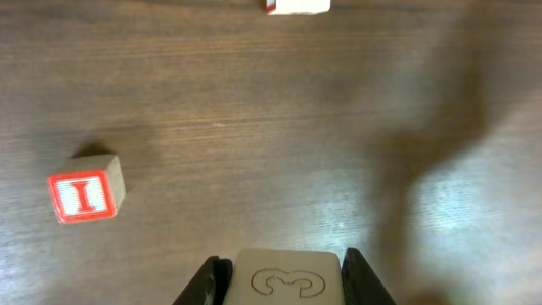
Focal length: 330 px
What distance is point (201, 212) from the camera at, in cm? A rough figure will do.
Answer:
24
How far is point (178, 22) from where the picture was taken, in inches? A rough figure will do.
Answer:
8
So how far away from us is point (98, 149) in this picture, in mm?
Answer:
210
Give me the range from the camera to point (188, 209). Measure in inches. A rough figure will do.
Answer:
9
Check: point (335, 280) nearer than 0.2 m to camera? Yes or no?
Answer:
yes
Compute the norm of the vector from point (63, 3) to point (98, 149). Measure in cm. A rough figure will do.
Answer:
8
